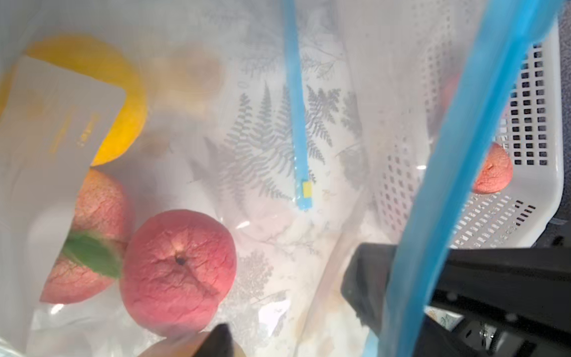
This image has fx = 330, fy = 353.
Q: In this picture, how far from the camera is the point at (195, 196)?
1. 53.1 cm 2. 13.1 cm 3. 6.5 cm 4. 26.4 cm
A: 4. 26.4 cm
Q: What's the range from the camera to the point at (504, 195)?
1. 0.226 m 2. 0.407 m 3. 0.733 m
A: 2. 0.407 m
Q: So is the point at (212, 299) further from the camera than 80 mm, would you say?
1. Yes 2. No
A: 1. Yes
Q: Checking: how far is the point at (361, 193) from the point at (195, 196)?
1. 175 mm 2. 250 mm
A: 1. 175 mm
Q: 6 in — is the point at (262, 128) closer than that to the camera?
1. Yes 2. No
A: 2. No
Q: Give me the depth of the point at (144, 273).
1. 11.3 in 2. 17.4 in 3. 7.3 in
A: 3. 7.3 in
